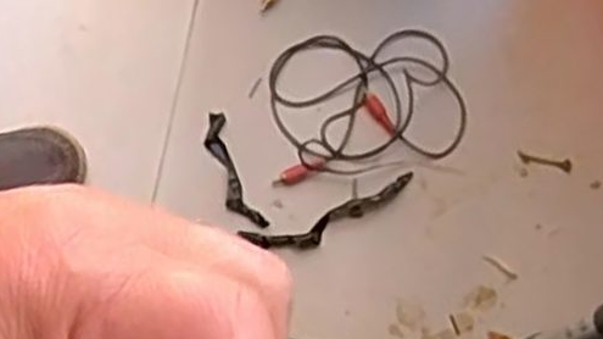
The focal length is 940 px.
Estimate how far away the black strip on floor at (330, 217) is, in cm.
77.6
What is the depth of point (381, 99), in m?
0.775
